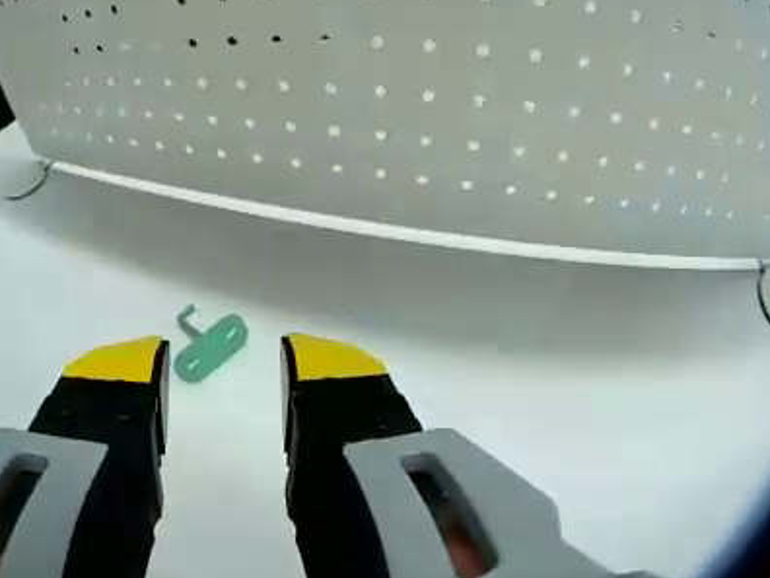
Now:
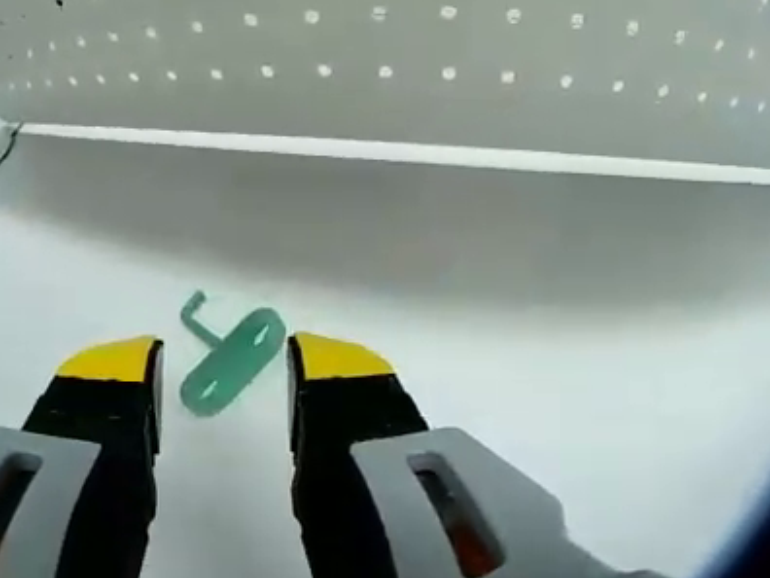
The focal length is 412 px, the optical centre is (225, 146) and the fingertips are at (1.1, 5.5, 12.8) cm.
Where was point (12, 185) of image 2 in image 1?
[43, 212]
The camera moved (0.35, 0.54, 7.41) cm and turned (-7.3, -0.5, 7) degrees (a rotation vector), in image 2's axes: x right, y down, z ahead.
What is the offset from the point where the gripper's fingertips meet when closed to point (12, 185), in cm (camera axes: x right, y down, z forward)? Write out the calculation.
In image 1: (43, 212)
Lens distortion: too large to triangulate
Depth by eye ≈ 27.1 cm
Right of the camera ≈ -15.5 cm
Down from the camera ≈ 2.9 cm
From the fingertips = (right, down, depth) - fingertips = (-15.5, 2.9, 27.1) - (1.1, 5.5, 12.8) = (-16.6, -2.6, 14.3) cm
Between the fingers? no
